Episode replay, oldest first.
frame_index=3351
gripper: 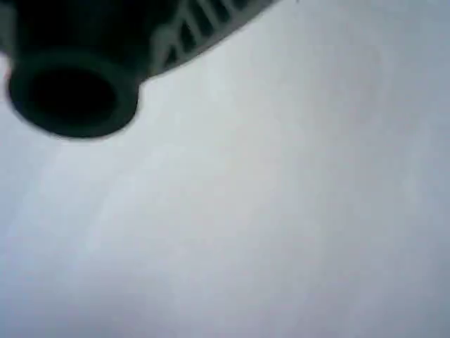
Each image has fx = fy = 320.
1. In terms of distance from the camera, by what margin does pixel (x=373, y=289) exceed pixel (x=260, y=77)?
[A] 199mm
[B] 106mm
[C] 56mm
[C]
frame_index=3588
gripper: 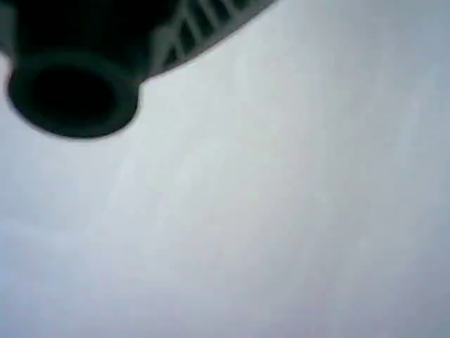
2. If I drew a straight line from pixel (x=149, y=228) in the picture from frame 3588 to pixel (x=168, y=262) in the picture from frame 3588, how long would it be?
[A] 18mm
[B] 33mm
[B]
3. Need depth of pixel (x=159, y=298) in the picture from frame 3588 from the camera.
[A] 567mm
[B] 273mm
[B]
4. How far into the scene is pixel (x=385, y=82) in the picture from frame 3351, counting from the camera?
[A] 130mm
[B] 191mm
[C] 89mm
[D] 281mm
[B]
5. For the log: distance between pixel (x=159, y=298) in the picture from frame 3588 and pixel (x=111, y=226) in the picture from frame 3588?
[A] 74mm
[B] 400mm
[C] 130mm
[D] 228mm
[A]
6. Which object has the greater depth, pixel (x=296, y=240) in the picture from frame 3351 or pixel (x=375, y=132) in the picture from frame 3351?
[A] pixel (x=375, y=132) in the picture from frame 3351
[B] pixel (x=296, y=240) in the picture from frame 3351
[B]
